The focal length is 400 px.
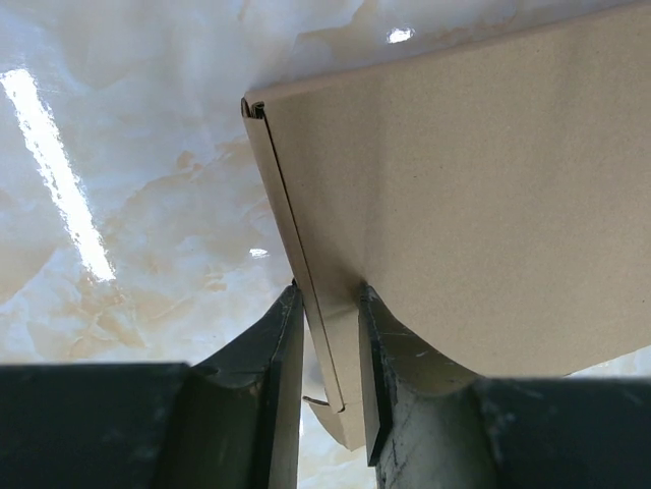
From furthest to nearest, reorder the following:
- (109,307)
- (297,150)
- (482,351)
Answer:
(482,351)
(109,307)
(297,150)

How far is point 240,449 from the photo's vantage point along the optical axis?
0.187ft

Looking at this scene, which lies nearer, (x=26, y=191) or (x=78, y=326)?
(x=26, y=191)

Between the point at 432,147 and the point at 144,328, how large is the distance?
0.446 ft

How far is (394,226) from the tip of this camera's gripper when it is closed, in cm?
3.5

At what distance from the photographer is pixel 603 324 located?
0.198 meters

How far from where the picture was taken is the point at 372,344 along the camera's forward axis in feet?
0.304

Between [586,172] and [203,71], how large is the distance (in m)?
0.144

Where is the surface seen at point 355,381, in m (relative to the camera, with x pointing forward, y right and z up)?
(0.173, 0.011, -0.059)

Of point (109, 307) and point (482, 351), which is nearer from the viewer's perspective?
point (109, 307)

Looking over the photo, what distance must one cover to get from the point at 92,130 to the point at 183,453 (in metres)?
0.124

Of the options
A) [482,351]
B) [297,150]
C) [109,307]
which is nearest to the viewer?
[297,150]

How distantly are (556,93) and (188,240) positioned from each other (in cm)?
14.2

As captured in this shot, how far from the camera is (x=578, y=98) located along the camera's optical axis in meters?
0.135

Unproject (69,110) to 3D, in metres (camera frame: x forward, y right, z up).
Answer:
(0.124, -0.082, 0.042)

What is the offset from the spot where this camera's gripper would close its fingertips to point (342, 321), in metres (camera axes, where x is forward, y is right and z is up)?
(0.004, 0.004, -0.010)

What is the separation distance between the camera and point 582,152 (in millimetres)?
146

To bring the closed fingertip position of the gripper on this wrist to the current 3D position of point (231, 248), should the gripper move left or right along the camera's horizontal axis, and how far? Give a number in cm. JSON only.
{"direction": "left", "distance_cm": 4.1}

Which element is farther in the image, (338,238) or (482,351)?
(482,351)

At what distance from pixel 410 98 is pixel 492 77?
2.8cm

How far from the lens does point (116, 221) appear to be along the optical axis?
0.144 meters

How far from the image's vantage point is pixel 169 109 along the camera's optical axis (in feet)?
0.427

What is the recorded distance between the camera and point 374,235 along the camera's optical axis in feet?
0.458

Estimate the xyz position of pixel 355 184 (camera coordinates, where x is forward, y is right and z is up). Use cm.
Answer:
(12.8, 0.8, 1.9)

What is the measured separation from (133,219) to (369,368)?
102 millimetres

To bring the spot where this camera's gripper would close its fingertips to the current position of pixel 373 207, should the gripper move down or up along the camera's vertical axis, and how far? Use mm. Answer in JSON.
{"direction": "up", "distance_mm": 32}

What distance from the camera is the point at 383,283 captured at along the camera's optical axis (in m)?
0.151
